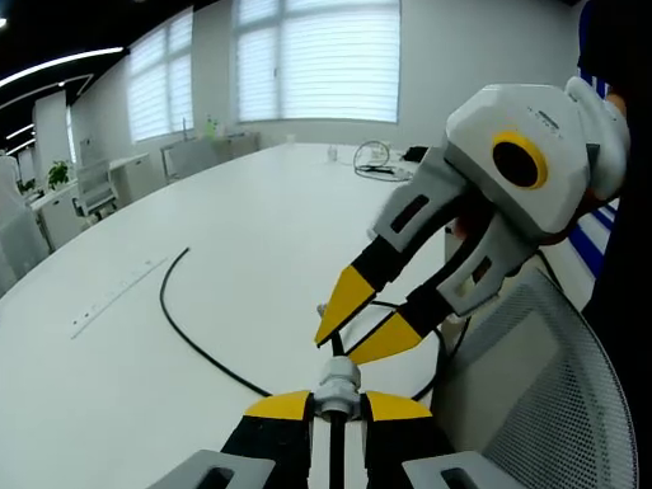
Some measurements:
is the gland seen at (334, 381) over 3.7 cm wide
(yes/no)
No.
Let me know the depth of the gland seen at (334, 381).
Approx. 5 in.
